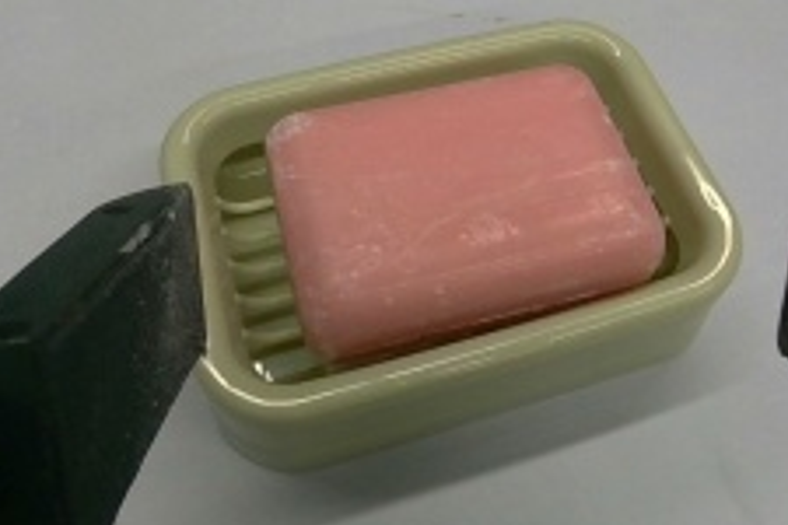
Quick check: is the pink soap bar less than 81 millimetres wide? yes
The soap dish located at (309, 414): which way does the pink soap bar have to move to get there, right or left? left
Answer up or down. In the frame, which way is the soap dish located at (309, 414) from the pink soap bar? down
